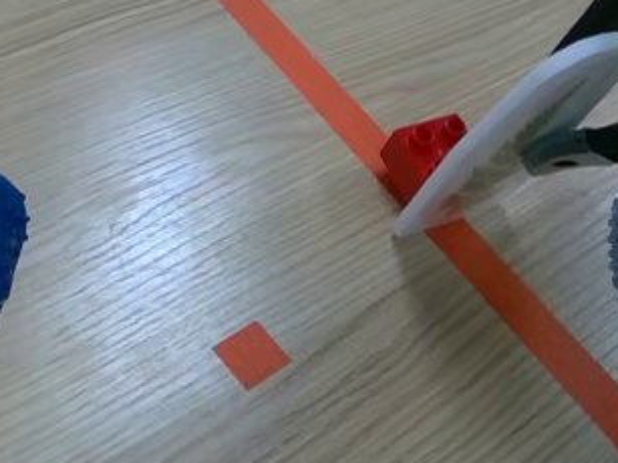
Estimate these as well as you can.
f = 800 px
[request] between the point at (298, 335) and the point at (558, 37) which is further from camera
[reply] the point at (558, 37)
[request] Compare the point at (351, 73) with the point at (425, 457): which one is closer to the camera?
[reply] the point at (425, 457)
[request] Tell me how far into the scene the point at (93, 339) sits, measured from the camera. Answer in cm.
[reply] roughly 27.1 cm
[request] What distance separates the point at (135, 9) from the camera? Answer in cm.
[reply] roughly 36.5 cm
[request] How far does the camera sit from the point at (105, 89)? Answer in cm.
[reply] roughly 33.3 cm
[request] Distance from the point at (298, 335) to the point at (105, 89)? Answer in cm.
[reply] roughly 13.6 cm
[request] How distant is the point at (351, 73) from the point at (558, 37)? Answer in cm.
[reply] roughly 12.2 cm
